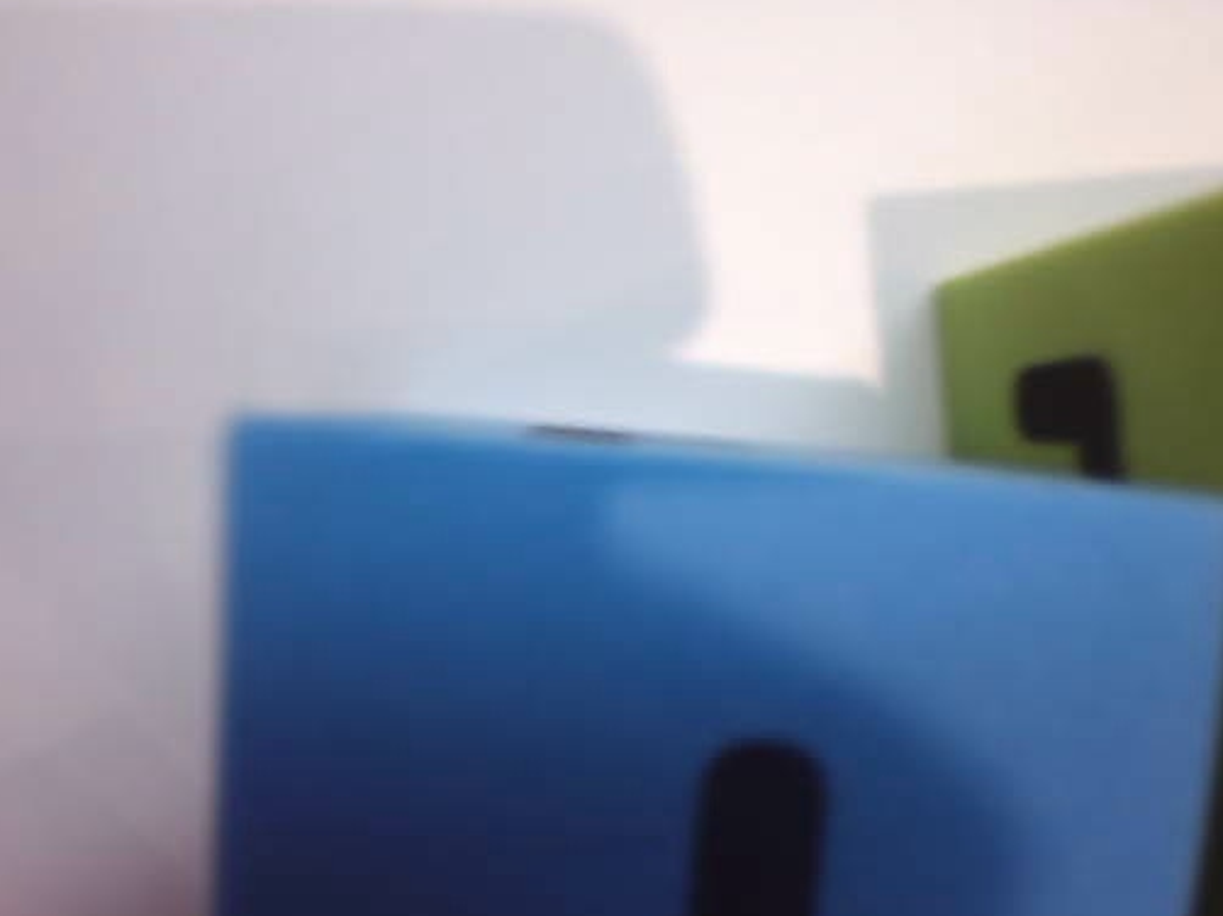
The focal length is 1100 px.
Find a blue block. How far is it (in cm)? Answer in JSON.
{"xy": [690, 795], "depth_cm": 5.0}
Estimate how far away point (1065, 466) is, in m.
0.08
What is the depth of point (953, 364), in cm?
9.7
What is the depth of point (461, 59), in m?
0.09
